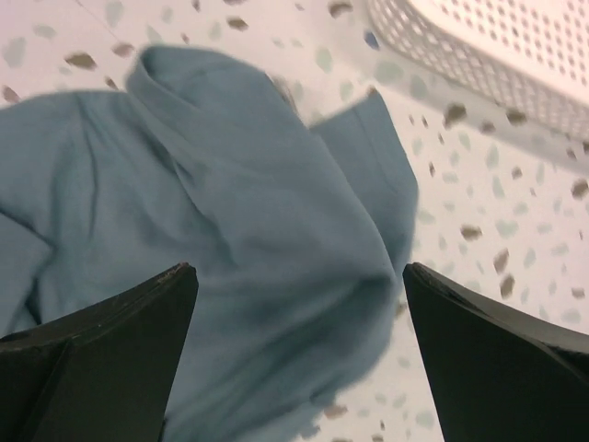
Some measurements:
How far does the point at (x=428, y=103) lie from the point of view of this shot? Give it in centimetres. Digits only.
29.5
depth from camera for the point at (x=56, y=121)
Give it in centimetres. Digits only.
24.9
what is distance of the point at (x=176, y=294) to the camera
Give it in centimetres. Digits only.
12.6
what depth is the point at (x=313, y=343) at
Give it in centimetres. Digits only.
21.1
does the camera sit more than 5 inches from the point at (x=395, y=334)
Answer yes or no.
Yes
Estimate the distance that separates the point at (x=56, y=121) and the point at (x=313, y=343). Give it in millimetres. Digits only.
231
